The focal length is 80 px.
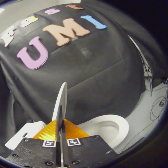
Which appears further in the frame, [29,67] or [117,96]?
[117,96]

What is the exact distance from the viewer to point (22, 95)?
47.5 cm

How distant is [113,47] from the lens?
0.545m

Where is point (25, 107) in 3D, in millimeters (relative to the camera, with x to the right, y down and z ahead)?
(-482, 238, 466)

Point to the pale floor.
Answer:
(138,116)

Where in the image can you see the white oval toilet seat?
(122, 127)

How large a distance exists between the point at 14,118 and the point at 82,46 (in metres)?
0.827

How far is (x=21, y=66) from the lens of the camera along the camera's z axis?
0.475 m

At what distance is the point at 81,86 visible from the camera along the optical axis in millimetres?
563

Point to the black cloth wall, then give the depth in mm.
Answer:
(95, 77), 564 mm

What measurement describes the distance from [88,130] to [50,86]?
46.0 cm

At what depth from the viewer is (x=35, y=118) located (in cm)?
49.8

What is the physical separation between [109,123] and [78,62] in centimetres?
51.0

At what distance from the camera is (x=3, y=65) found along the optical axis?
1.345ft

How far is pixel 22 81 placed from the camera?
0.491 meters

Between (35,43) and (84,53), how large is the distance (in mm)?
428

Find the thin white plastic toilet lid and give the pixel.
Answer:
[61,100]

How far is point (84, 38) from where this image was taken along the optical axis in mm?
502

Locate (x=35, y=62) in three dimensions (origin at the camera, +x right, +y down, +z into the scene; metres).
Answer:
(-0.375, -0.204, 0.488)

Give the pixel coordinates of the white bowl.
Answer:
[102, 129]

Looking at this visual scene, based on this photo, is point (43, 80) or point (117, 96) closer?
point (43, 80)
